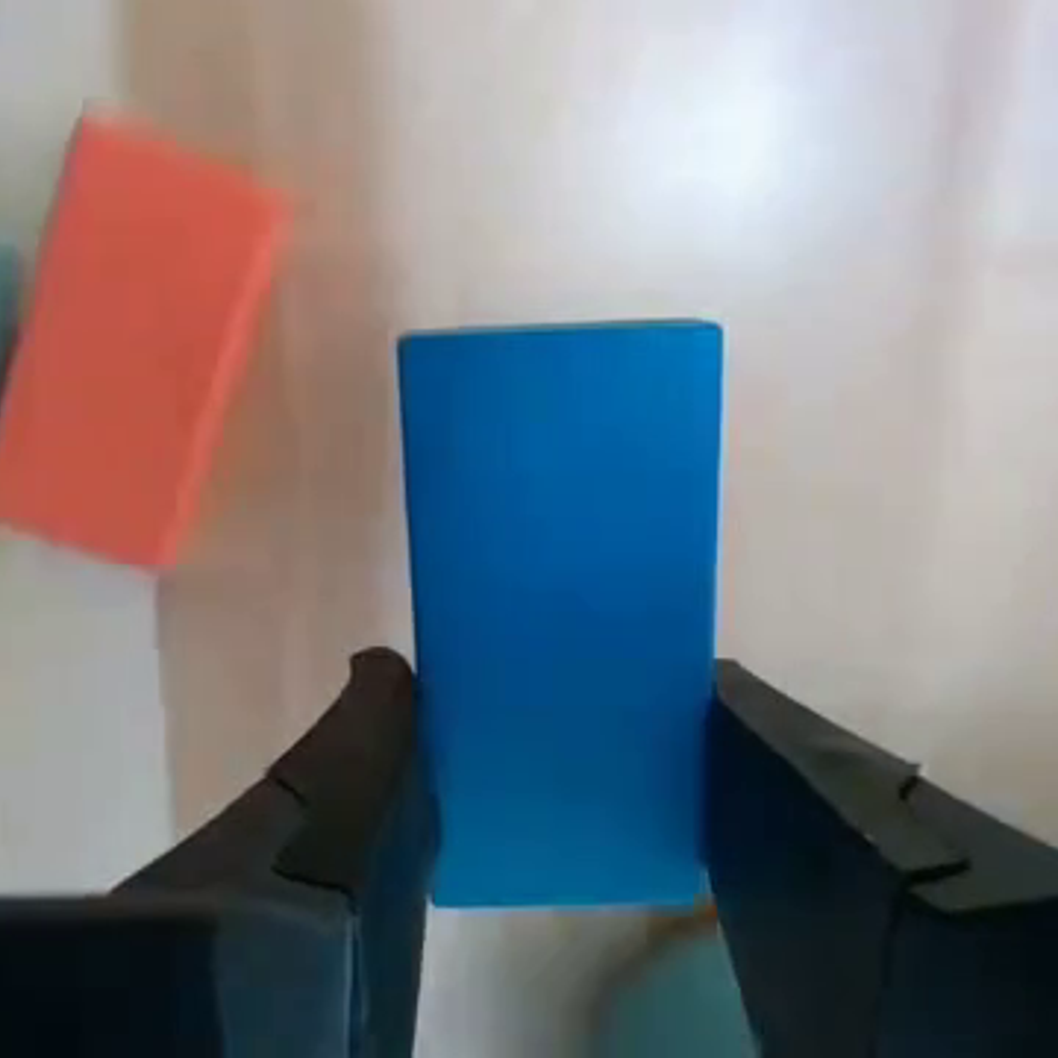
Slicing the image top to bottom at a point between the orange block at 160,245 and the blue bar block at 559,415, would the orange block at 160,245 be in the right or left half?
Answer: Left.
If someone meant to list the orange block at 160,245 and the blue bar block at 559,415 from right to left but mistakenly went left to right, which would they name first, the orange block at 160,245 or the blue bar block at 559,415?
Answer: The orange block.
